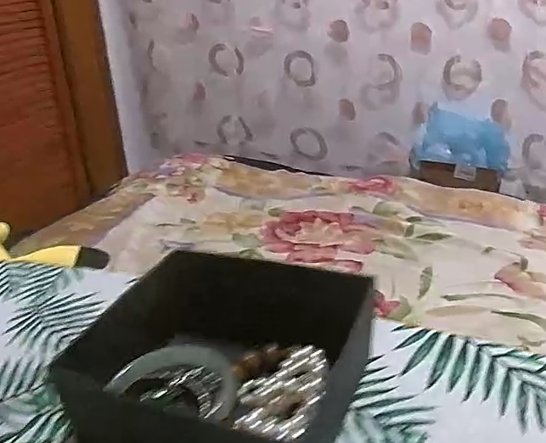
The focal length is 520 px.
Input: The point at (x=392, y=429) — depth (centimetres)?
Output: 25.2 cm
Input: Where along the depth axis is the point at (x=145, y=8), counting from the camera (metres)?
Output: 2.193 m
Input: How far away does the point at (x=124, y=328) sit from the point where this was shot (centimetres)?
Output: 27.7 cm
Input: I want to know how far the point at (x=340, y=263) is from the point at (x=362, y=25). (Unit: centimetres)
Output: 127.9 cm
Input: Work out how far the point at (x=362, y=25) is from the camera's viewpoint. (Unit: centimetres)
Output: 194.6 cm
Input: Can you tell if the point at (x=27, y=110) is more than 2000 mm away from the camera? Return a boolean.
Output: False
